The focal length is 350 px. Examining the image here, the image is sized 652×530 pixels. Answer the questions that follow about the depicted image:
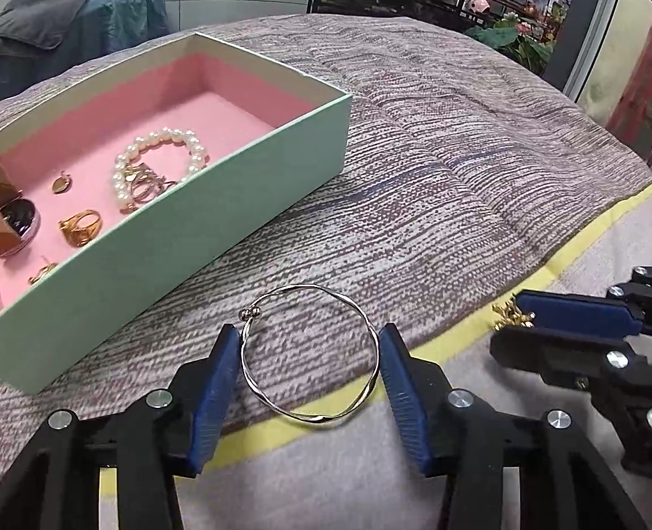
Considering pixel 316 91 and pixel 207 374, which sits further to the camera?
pixel 316 91

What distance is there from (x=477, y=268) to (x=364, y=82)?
7.10 inches

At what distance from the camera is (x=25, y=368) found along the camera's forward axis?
0.091m

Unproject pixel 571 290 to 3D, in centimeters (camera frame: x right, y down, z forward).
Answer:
(13.1, 1.6, 15.2)

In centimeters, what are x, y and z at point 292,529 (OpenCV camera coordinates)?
(-0.9, 8.8, 9.1)

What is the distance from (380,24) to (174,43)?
0.289m

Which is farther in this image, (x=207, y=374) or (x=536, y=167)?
(x=536, y=167)

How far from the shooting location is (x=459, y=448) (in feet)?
0.213

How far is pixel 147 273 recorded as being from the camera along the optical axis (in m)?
0.120

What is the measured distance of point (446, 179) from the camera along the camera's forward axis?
191 millimetres

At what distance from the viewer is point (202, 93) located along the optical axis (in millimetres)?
231

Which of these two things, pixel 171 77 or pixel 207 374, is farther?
pixel 171 77

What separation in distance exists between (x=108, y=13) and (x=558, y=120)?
87.5 centimetres

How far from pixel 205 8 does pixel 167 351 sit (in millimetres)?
1328

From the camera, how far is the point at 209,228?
0.133 metres

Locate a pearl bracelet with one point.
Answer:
(161, 158)

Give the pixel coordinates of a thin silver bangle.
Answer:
[308,358]

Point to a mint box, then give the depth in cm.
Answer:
(205, 221), 12.9 cm

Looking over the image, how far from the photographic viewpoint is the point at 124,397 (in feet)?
0.363

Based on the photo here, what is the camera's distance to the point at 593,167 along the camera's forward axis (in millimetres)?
278
